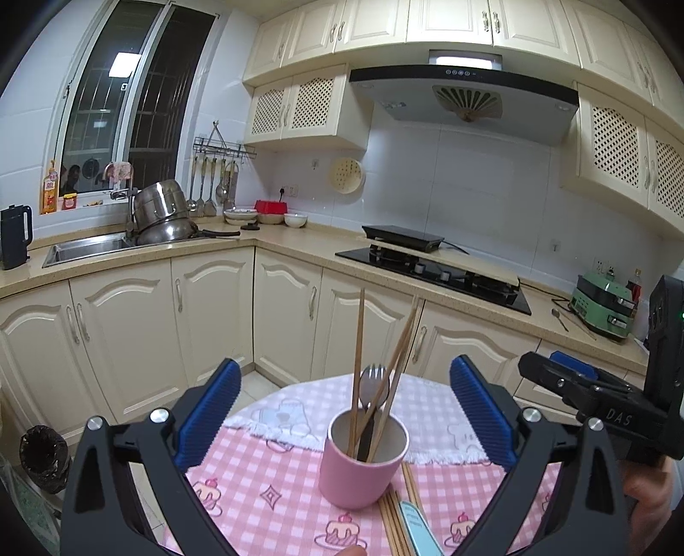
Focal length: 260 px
Distance (pixel x=367, y=304, the hob located at x=432, y=270)	293 mm
nearest pick (the white towel located at x=308, y=415, the hob located at x=432, y=270)	the white towel
the pink cup located at x=364, y=464 or the pink checked cloth located at x=265, y=492 farther away	the pink checked cloth
camera range to the spoon located at x=558, y=316	716 mm
pixel x=422, y=197 distance from lens	1293 mm
pixel x=178, y=306 to the metal fork located at x=373, y=385 dist	961 mm
estimated 3D distance, the pink cup located at x=364, y=464 to the white towel located at x=308, y=415	195 mm
the metal fork located at x=373, y=385 range from camera	258 mm
